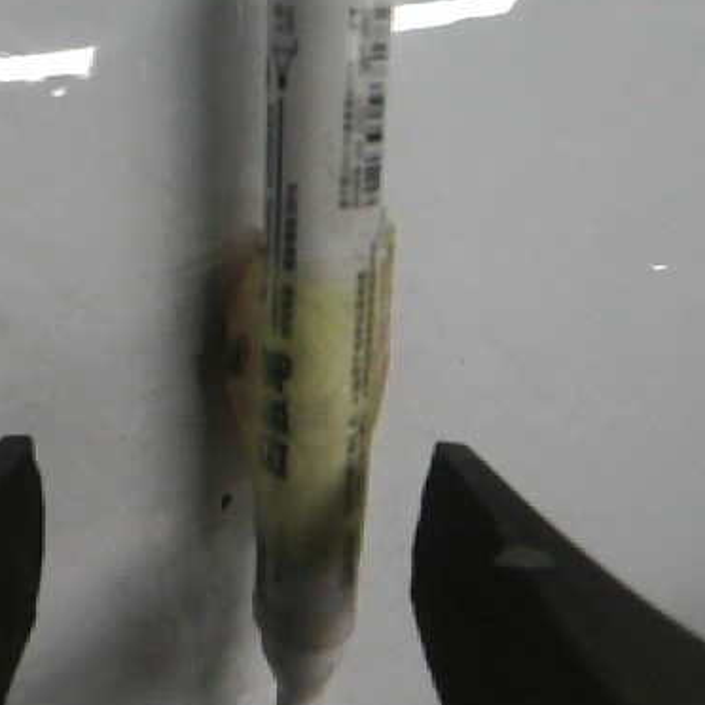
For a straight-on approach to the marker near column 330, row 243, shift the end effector 1 cm right and 3 cm up.
